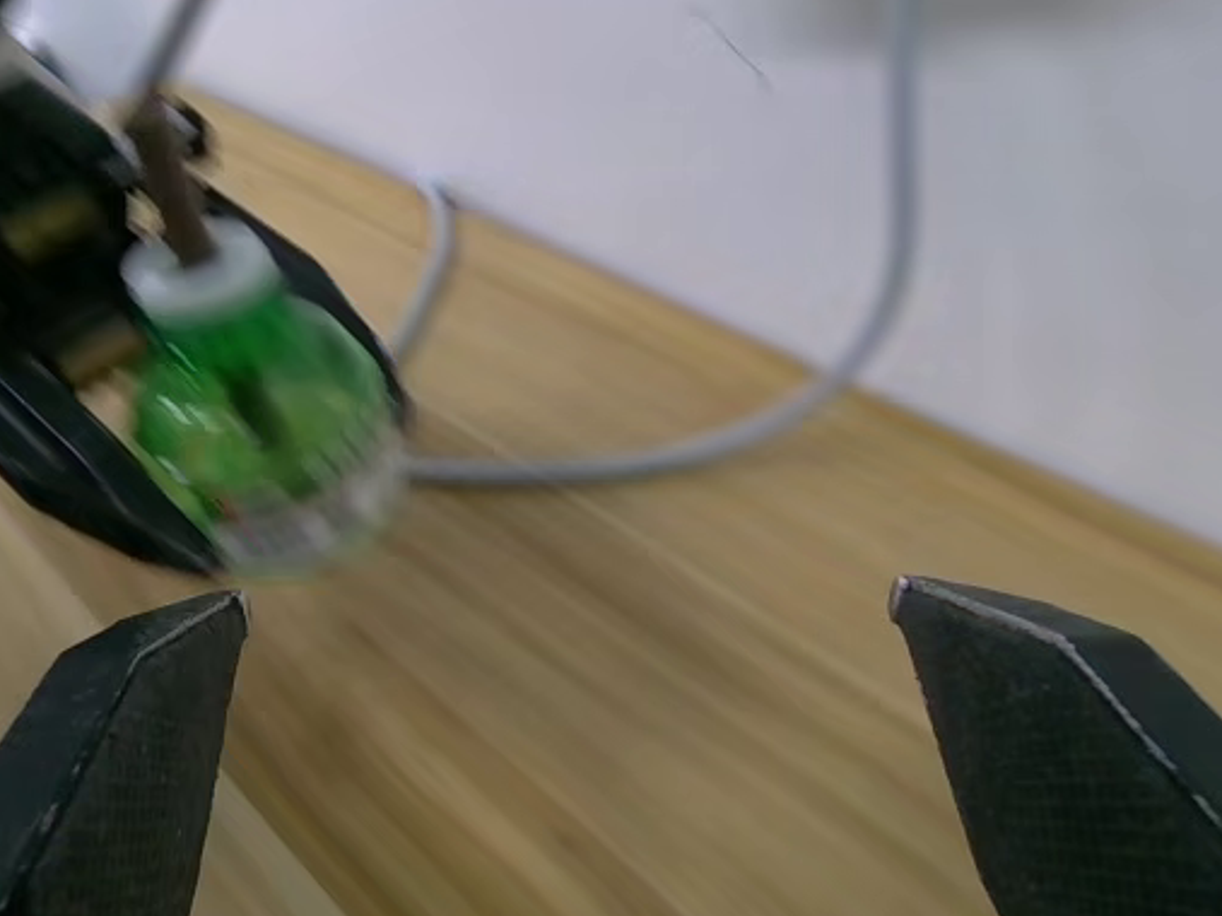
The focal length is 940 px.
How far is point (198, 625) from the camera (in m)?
0.093
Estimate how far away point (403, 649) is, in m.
0.315
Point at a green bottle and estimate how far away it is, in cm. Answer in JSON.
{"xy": [266, 432], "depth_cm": 17.1}
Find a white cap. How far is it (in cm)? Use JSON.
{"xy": [239, 276], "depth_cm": 16.3}
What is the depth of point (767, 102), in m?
0.327
